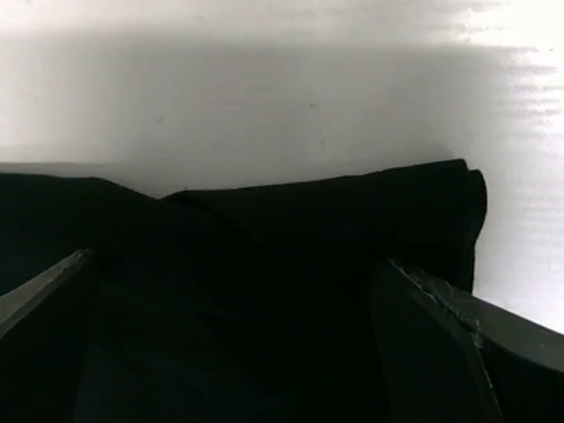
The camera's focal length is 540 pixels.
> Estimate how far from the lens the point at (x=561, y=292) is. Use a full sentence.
Measured from the camera, the point at (x=561, y=292) is 147 mm away.
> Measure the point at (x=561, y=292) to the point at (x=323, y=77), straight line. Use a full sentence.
The distance from the point at (x=561, y=292) to the point at (x=323, y=77) is 84 mm.
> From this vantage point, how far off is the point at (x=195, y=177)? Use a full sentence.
The range from the camera to the point at (x=195, y=177) is 155 mm.
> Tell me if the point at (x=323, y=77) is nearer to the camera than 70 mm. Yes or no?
No
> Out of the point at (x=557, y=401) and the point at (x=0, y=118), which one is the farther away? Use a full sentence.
Of the point at (x=557, y=401) and the point at (x=0, y=118), the more distant from the viewpoint is the point at (x=0, y=118).
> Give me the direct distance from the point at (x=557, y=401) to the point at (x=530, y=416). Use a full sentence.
A straight line from the point at (x=557, y=401) to the point at (x=530, y=416) would be 7 mm long.
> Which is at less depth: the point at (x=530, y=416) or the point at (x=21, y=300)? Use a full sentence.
For the point at (x=530, y=416) versus the point at (x=21, y=300), closer to the camera is the point at (x=530, y=416).
